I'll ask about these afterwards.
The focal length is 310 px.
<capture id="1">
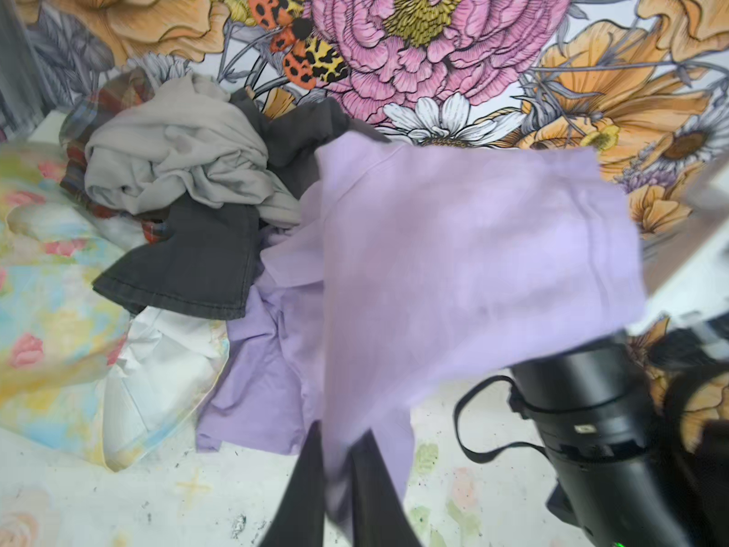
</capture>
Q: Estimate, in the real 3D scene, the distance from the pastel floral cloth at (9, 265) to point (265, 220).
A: around 25.9 centimeters
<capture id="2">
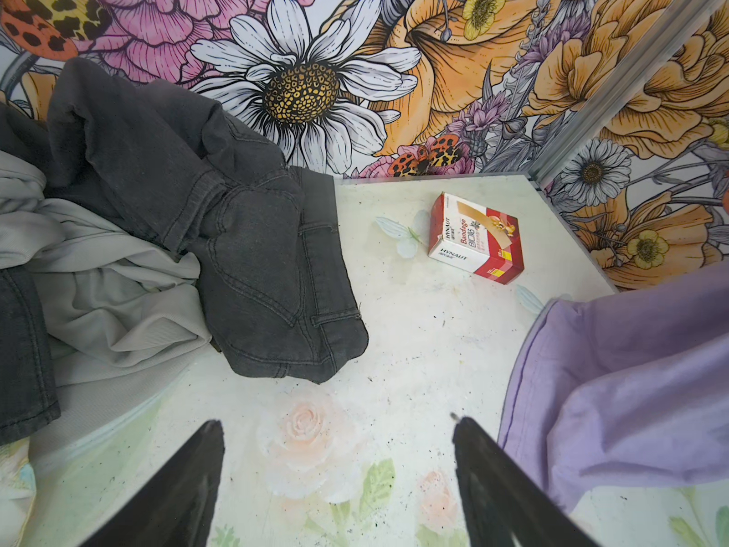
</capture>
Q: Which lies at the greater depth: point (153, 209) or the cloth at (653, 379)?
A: the cloth at (653, 379)
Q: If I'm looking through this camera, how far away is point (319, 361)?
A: around 31.7 centimeters
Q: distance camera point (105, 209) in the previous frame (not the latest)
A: around 33.0 centimeters
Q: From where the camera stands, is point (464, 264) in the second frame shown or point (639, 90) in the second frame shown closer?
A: point (464, 264) in the second frame shown
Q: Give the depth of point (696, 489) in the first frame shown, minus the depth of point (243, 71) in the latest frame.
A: -20.7 centimeters
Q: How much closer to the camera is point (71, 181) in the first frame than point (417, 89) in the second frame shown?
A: 14.0 centimeters
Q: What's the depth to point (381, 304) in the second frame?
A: around 42.2 centimeters
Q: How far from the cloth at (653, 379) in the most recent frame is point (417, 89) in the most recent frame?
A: around 43.6 centimeters
